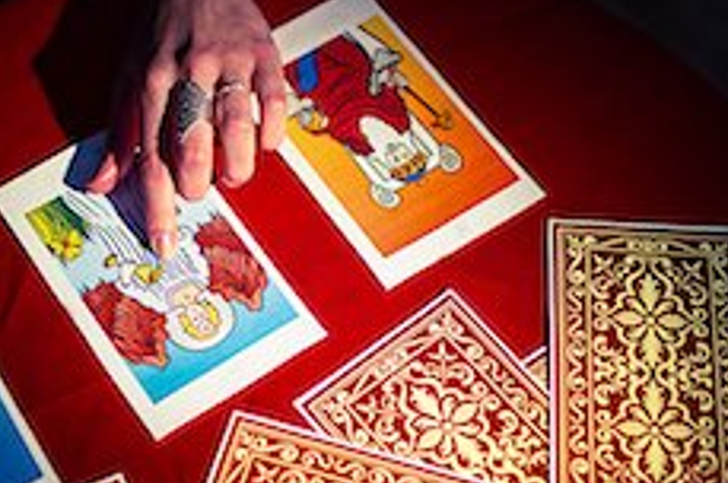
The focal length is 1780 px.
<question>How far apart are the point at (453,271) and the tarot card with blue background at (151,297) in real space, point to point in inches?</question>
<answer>approximately 4.7 in</answer>
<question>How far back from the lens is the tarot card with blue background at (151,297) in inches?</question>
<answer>approximately 27.4 in</answer>
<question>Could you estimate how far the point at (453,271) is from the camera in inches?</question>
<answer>approximately 27.6 in</answer>
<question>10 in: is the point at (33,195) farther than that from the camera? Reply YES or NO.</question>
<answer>YES</answer>
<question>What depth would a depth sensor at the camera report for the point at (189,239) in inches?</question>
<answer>approximately 27.9 in</answer>
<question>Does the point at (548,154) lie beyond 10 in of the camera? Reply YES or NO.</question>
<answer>YES</answer>
